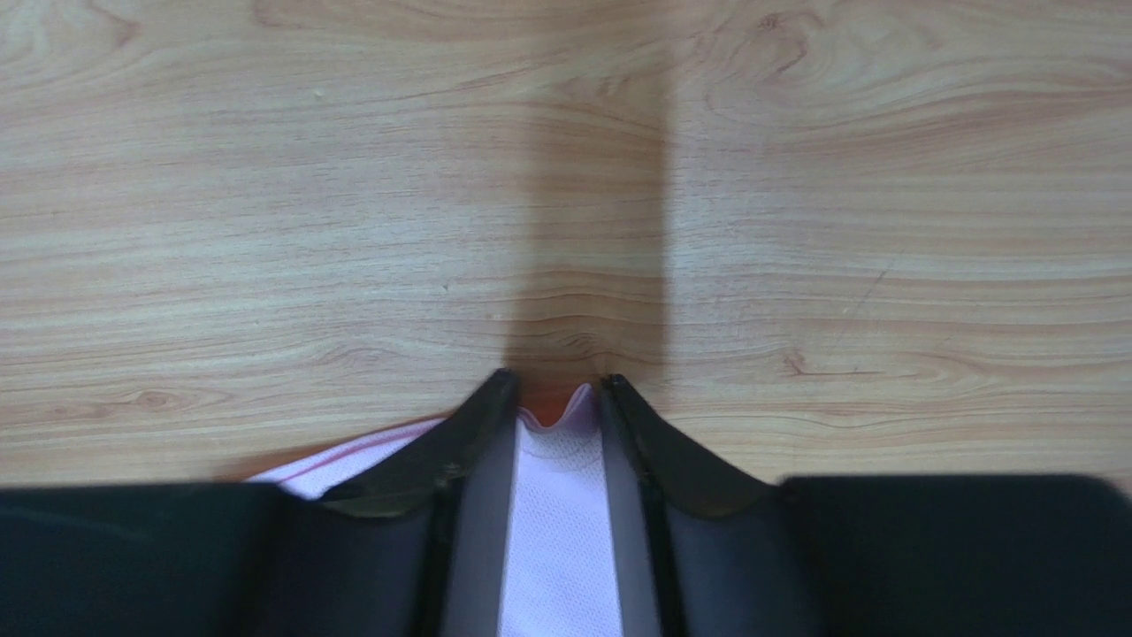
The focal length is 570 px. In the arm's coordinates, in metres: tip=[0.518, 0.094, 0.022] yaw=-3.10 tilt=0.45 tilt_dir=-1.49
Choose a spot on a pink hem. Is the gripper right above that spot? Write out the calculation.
Pink hem: pixel (575, 416)
Going straight down, the gripper lands at: (556, 378)
Gap right in the picture ≈ 0.004 m
Gap up in the picture ≈ -0.012 m
Picture right, in the arm's axes = (cos(yaw), sin(yaw)) = (cos(-3.10), sin(-3.10)) = (-0.999, -0.042)
Picture up, in the arm's axes = (-sin(yaw), cos(yaw)) = (0.042, -0.999)
Move = gap right * picture right + gap up * picture up = 0.004 * (-0.999, -0.042) + (-0.012) * (0.042, -0.999) = (-0.005, 0.012) m
New position = tip + move = (0.518, 0.094) + (-0.005, 0.012) = (0.513, 0.106) m
Length of the move = sqrt((-0.005)^2 + 0.012^2) = 0.013 m
Lined up (within 0.02 m)? 0.013 < 0.02, so yes
